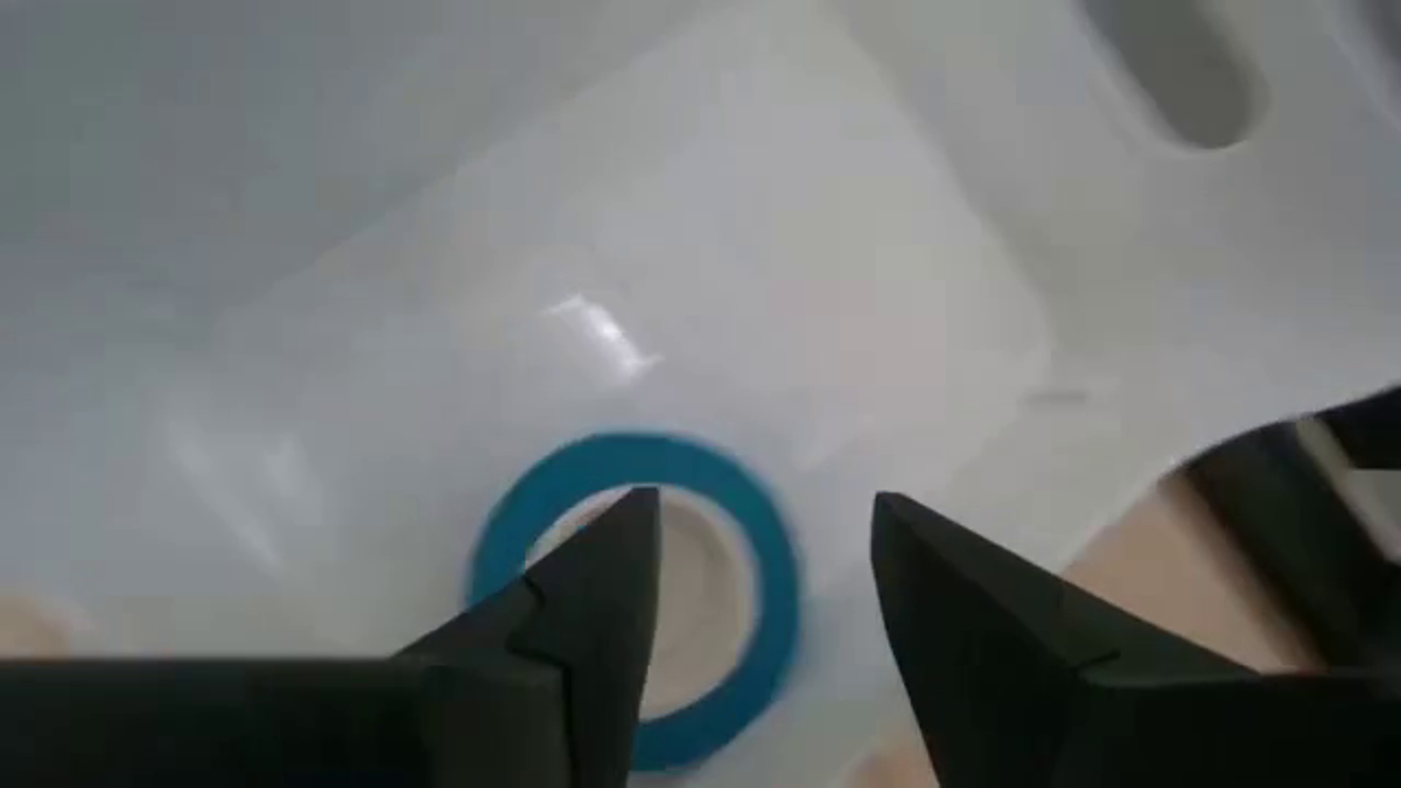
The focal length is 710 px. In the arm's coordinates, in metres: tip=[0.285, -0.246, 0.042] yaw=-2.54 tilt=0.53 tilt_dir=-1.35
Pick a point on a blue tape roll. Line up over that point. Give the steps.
Blue tape roll: pixel (609, 460)
Where the gripper would land: (731, 511)
Gap right in the picture ≈ -0.023 m
Gap up in the picture ≈ 0.009 m
Picture right, in the arm's axes = (cos(yaw), sin(yaw)) = (cos(-2.54), sin(-2.54)) = (-0.824, -0.566)
Picture up, in the arm's axes = (-sin(yaw), cos(yaw)) = (0.566, -0.824)
Move = gap right × picture right + gap up × picture up = -0.023 × (-0.824, -0.566) + 0.009 × (0.566, -0.824) = (0.024, 0.006) m
Goal = tip + move = (0.285, -0.246) + (0.024, 0.006) = (0.309, -0.240) m
Length of the move = √(0.024² + 0.006²) = 0.025 m
Already lined up (within 0.02 m)? 0.025 ≥ 0.02, so no
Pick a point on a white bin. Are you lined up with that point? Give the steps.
White bin: pixel (421, 237)
Where the gripper would land: (731, 511)
Gap right in the picture ≈ -0.061 m
Gap up in the picture ≈ 0.058 m
Picture right, in the arm's axes = (cos(yaw), sin(yaw)) = (cos(-2.54), sin(-2.54)) = (-0.824, -0.566)
Picture up, in the arm's axes = (-sin(yaw), cos(yaw)) = (0.566, -0.824)
Move = gap right × picture right + gap up × picture up = -0.061 × (-0.824, -0.566) + 0.058 × (0.566, -0.824) = (0.083, -0.013) m
Goal = tip + move = (0.285, -0.246) + (0.083, -0.013) = (0.368, -0.259) m
Length of the move = √(0.083² + (-0.013)²) = 0.084 m
Lined up (within 0.02 m)? 0.084 ≥ 0.02, so no
